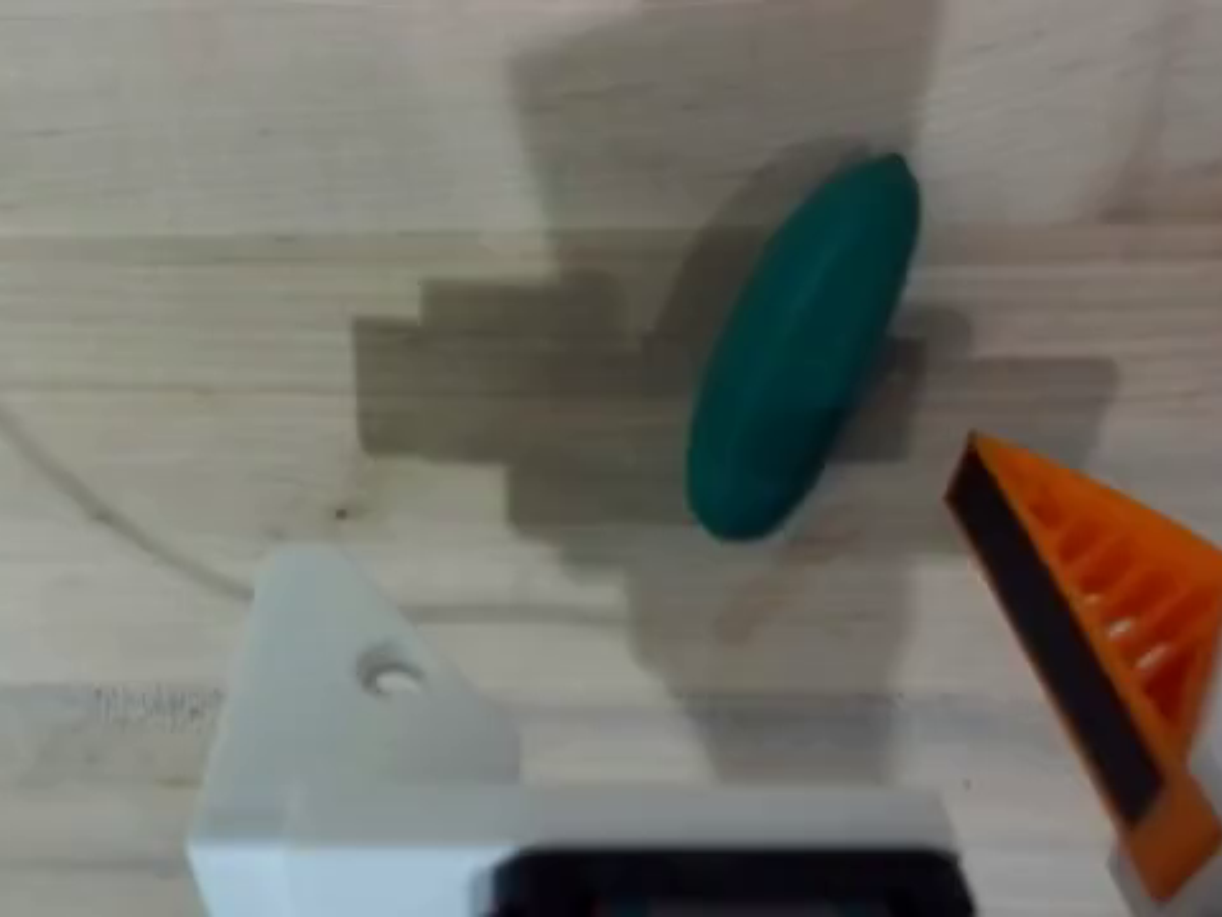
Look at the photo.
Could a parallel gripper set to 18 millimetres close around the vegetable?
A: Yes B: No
B
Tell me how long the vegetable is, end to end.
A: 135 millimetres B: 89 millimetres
B
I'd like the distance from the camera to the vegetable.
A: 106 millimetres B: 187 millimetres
B
